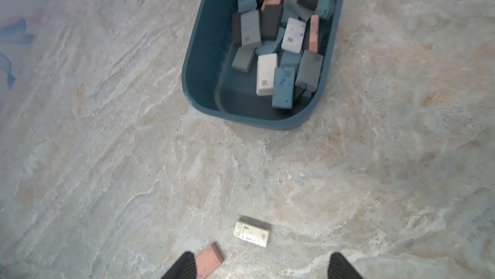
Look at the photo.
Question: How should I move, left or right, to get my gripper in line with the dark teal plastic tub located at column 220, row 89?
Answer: left

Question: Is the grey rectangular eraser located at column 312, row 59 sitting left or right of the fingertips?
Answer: right

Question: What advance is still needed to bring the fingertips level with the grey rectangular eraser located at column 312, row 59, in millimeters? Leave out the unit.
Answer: 202

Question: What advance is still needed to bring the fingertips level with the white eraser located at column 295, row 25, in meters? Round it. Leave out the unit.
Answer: 0.25

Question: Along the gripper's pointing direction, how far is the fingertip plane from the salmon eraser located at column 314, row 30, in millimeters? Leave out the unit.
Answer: 218

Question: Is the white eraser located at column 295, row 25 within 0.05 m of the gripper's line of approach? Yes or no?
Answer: No

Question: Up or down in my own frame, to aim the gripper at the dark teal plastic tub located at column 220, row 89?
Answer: up

